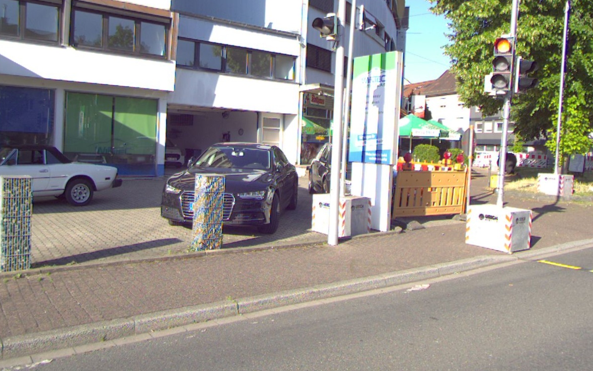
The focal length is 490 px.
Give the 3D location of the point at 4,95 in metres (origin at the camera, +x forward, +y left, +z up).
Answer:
(14.48, 9.21, 2.70)

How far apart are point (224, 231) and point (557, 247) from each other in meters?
5.50

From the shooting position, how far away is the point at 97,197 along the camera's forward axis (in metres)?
11.1

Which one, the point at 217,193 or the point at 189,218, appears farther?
the point at 217,193

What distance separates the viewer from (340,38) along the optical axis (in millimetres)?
7327

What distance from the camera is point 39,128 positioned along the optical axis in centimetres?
1518

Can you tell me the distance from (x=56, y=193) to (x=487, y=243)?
9007mm

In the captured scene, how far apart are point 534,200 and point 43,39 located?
1535 cm

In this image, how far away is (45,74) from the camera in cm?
1459

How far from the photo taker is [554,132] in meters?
17.7

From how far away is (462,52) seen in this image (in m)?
17.5

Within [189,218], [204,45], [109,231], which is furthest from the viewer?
[204,45]

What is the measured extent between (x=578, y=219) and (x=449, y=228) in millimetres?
4033

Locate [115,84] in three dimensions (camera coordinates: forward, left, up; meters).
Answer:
(16.51, 6.36, 3.42)

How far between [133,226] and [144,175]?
963 centimetres

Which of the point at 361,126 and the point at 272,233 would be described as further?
the point at 361,126

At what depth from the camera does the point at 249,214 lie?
24.9 feet

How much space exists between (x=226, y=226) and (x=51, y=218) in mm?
3026

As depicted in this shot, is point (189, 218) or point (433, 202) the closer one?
point (189, 218)

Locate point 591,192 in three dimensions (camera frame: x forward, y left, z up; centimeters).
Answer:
(1652, -918, -18)

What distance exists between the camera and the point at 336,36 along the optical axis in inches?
290

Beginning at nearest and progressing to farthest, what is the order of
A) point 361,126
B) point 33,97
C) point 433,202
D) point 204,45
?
point 361,126, point 433,202, point 33,97, point 204,45

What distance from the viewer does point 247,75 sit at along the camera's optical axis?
65.2 feet
